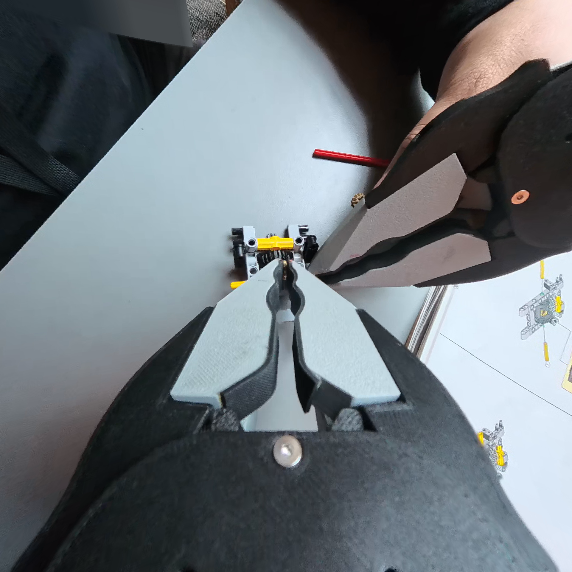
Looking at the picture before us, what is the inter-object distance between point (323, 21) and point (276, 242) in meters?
0.192

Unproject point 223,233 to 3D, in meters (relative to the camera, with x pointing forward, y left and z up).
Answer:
(0.177, 0.046, 0.039)

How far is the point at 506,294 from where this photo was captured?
0.196m

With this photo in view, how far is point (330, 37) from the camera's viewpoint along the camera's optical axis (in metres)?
0.196

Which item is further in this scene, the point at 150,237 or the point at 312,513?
the point at 150,237

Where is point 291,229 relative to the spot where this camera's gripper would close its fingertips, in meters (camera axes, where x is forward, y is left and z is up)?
(0.023, -0.004, 0.028)

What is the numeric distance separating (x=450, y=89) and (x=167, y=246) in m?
0.191

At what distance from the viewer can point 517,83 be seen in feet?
0.283

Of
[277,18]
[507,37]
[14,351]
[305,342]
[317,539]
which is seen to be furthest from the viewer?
[277,18]

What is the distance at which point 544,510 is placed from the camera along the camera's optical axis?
179 millimetres

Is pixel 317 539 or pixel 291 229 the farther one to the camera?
pixel 291 229

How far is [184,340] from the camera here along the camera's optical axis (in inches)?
3.19

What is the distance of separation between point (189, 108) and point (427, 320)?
242 mm

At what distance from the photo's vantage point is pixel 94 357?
16.1 cm

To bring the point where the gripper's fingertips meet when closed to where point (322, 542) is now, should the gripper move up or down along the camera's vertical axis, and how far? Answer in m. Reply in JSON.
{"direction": "down", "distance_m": 0.055}

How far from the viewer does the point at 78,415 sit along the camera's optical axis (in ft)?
0.517

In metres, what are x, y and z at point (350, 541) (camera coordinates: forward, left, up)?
(0.039, -0.010, -0.041)

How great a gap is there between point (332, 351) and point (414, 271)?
9.3cm

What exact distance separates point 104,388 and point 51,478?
0.062 metres

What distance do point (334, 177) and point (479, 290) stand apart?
0.481 feet

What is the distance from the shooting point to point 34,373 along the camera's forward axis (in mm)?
156

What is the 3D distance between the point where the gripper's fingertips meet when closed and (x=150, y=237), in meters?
0.099

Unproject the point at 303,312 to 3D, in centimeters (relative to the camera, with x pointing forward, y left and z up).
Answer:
(9.4, -0.7, -1.1)

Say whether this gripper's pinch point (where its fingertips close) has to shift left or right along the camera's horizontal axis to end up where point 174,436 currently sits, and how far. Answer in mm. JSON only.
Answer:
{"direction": "left", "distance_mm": 26}

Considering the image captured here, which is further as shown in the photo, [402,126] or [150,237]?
[402,126]

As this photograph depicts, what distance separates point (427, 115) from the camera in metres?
0.128

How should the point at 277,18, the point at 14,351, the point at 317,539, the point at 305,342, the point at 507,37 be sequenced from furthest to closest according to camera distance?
1. the point at 277,18
2. the point at 14,351
3. the point at 507,37
4. the point at 305,342
5. the point at 317,539
